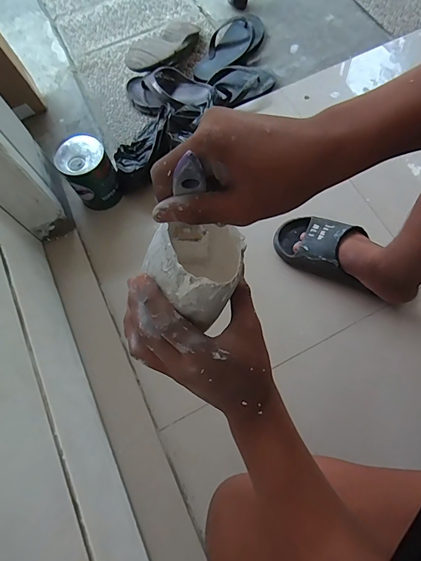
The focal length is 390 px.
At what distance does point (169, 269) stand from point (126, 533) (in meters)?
0.494

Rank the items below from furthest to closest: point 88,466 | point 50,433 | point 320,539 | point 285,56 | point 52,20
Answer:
point 52,20, point 285,56, point 88,466, point 50,433, point 320,539

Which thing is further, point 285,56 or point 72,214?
point 285,56

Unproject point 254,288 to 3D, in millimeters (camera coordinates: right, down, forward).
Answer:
(91, 16, 781)

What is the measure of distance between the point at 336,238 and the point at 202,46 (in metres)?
0.700

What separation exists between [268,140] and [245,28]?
97.4 centimetres

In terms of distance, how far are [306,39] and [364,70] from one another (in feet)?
0.591

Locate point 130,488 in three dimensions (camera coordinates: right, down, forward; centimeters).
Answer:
(-13.1, 34.1, 66.5)

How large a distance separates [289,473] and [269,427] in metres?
0.039

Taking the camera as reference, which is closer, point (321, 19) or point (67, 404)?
point (67, 404)

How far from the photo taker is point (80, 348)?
2.483 ft

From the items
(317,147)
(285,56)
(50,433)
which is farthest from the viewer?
(285,56)

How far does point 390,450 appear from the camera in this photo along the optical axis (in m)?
0.723

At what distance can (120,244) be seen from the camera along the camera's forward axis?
844 millimetres

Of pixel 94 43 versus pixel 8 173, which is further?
pixel 94 43

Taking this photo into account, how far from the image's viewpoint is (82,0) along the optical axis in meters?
1.141

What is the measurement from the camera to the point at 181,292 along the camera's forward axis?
0.304 metres

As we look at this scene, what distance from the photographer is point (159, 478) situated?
681 millimetres

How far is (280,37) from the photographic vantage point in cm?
100.7

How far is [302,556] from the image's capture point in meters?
0.316

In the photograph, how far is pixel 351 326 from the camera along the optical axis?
2.445ft

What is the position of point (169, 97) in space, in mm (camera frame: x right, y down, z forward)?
(-99, -442, 914)

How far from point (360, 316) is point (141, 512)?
20.25 inches
